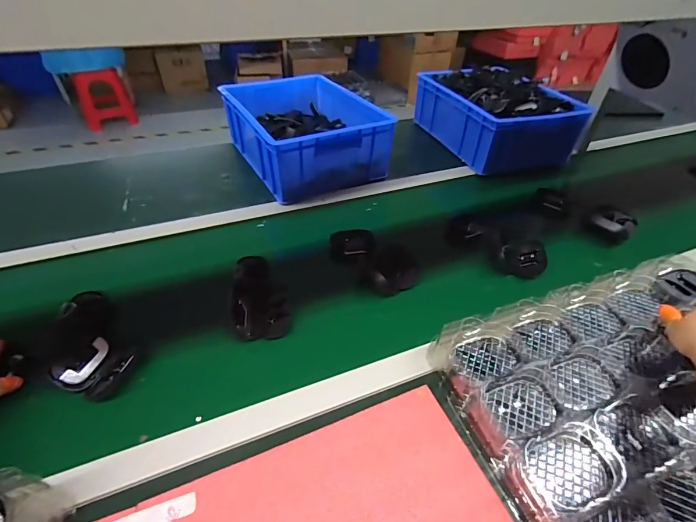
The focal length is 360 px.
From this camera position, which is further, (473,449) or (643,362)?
(643,362)

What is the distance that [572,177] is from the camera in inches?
42.00

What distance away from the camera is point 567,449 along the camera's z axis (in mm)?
396

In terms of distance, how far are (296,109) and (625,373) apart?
963 millimetres

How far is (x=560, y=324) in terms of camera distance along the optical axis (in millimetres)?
527

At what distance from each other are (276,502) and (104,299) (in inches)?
16.39

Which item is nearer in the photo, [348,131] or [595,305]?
[595,305]

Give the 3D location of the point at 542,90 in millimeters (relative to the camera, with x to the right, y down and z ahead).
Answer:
(533, -467, 987)

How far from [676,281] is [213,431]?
74.1 centimetres

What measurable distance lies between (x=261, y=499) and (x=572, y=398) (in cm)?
38.5

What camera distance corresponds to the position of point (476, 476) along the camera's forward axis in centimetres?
40.3

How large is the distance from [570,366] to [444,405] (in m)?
0.174

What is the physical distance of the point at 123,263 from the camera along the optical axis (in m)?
0.688

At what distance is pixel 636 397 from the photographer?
1.456ft

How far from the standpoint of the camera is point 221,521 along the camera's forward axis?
1.193ft

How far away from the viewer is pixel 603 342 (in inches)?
19.95

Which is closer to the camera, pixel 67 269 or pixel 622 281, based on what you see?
pixel 622 281

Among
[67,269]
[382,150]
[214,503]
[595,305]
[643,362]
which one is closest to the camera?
[214,503]

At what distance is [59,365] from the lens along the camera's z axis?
46.5 centimetres

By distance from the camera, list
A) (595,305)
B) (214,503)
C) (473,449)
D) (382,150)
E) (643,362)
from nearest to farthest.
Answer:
(214,503)
(473,449)
(643,362)
(595,305)
(382,150)

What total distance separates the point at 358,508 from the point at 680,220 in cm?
121.5

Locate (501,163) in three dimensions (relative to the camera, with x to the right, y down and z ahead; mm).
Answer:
(379, -238, 888)

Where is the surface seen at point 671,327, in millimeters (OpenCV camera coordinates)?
(417, 85, 465)
